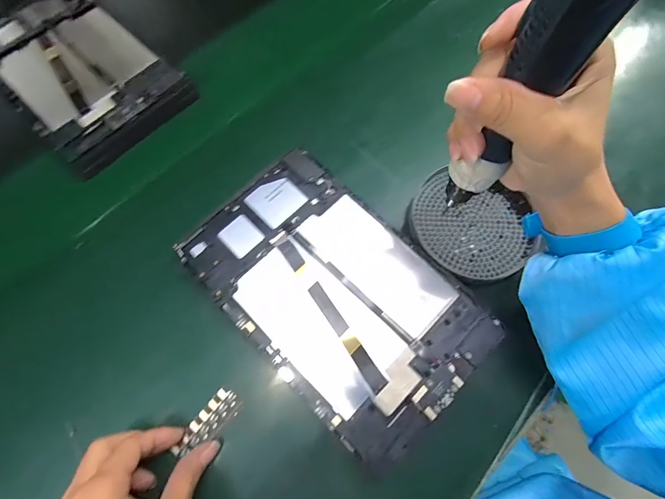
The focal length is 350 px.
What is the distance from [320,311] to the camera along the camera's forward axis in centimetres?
28.3

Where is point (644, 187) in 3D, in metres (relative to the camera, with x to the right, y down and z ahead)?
(0.307, -0.061, 0.346)

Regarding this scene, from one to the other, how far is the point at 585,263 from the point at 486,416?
149 millimetres

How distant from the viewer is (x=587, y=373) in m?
0.252

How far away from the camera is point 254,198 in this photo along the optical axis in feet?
1.035

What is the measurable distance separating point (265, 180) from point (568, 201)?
0.771 feet

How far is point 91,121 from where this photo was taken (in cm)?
35.6

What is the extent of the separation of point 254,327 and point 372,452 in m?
0.126

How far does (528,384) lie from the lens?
291mm

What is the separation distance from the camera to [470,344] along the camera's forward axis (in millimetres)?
274

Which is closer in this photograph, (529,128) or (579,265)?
(529,128)

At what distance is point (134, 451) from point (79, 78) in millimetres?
376

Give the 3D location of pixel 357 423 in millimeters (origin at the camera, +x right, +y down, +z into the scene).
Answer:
(18, 126, 256)

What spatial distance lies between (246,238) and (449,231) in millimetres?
184

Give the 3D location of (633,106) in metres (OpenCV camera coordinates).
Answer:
(0.306, -0.145, 0.358)

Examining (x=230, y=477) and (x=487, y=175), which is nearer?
(x=487, y=175)

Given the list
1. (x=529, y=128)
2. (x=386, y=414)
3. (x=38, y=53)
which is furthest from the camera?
(x=38, y=53)

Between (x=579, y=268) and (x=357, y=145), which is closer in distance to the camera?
(x=579, y=268)

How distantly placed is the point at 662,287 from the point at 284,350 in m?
0.262

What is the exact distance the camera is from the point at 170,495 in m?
0.233

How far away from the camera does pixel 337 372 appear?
0.883 feet

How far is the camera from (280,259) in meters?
0.298

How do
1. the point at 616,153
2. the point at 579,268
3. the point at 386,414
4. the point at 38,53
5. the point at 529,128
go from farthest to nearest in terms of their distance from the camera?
the point at 38,53 > the point at 616,153 > the point at 386,414 > the point at 579,268 > the point at 529,128
